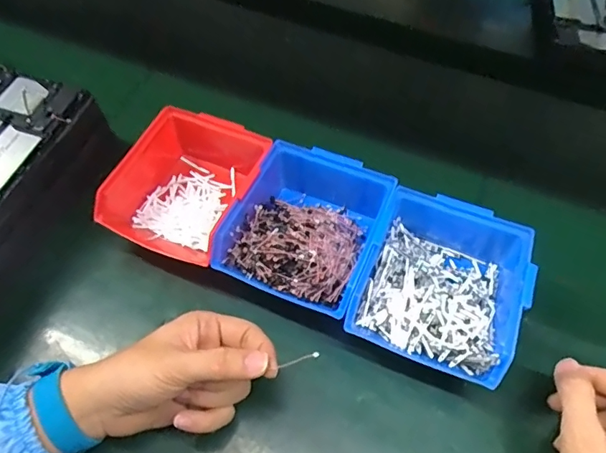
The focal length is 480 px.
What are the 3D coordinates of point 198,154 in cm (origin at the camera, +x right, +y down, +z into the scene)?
(-11.4, -7.9, 52.0)

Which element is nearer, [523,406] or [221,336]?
[221,336]

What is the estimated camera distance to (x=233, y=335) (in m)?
0.35

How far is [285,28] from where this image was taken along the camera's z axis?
2.550 feet

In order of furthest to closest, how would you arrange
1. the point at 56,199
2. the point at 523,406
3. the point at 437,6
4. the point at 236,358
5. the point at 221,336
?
1. the point at 437,6
2. the point at 56,199
3. the point at 523,406
4. the point at 221,336
5. the point at 236,358

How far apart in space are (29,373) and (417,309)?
293mm

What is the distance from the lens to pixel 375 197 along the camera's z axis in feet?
1.43

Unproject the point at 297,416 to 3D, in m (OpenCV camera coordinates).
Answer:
(-0.004, 0.148, 0.370)

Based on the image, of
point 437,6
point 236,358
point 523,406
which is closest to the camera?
point 236,358

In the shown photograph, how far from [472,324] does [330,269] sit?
0.405 feet

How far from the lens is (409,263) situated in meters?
0.41

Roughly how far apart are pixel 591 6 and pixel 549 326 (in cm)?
50.2

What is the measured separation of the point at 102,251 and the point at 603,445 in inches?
16.66

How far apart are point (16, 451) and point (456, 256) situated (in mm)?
379

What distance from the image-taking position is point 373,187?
435 mm

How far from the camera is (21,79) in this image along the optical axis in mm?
447

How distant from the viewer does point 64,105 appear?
435mm

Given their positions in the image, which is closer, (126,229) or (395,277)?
(395,277)

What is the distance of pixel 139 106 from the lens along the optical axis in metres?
0.70

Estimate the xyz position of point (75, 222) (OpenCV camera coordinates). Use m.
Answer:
(-0.209, -0.004, 0.438)

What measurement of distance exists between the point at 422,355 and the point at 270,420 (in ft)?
0.42

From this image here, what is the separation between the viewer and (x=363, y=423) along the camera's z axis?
372 mm

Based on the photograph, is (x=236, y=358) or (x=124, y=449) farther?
(x=124, y=449)
